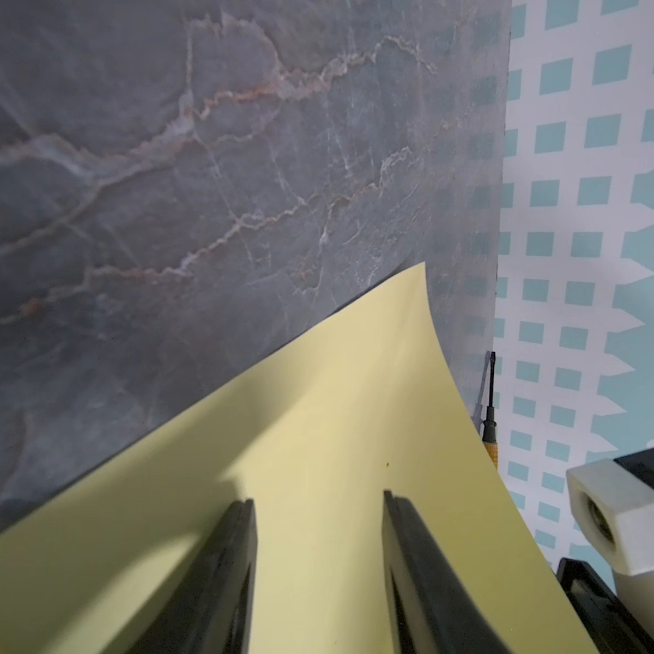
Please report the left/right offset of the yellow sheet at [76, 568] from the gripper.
0.040 m to the left
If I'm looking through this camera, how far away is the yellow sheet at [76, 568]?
0.062 m
